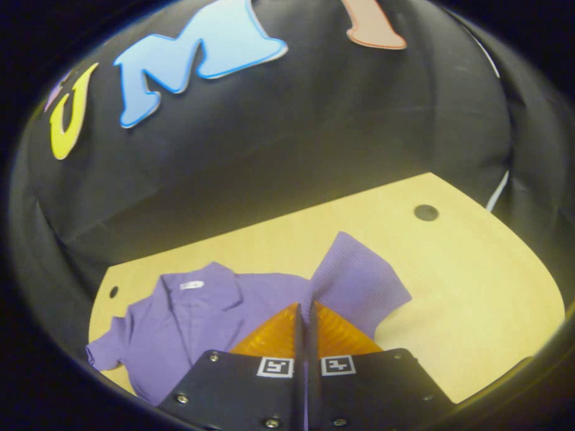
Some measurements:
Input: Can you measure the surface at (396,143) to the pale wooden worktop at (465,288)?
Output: around 38.3 cm
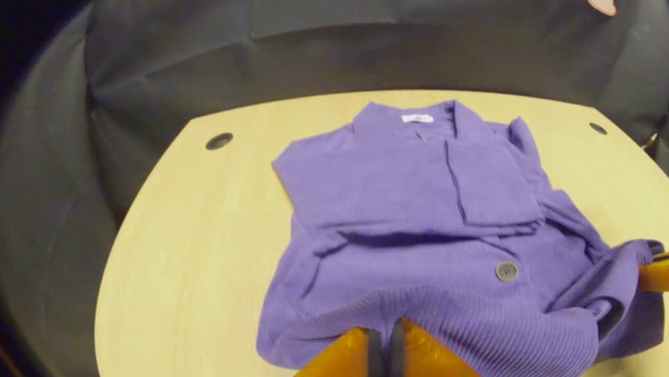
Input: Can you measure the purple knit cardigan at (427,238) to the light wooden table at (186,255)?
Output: around 31.8 cm
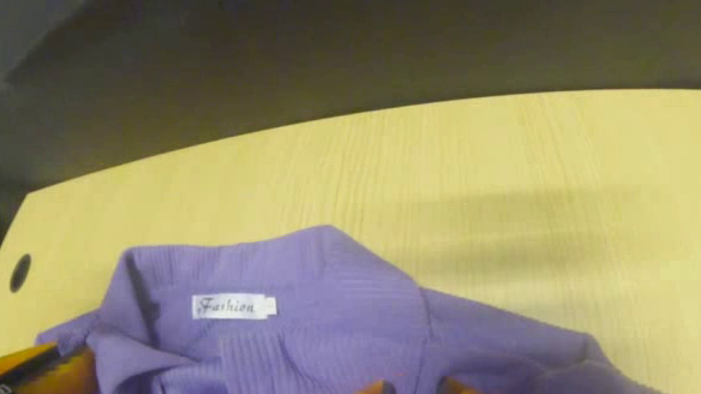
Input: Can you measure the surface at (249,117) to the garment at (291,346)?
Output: around 21.4 cm
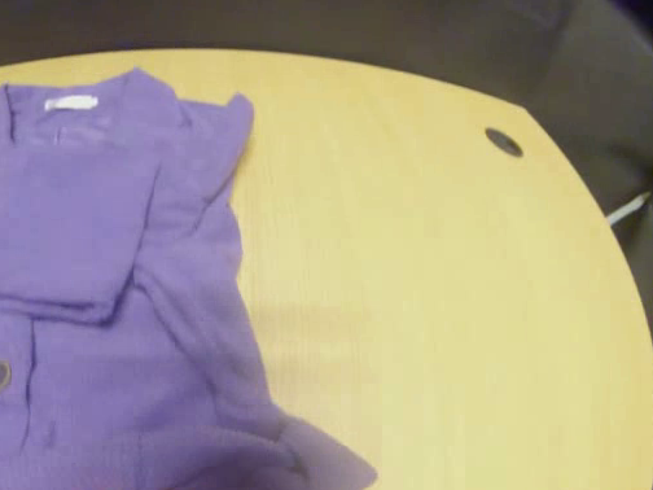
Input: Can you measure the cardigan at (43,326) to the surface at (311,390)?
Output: around 16.8 cm
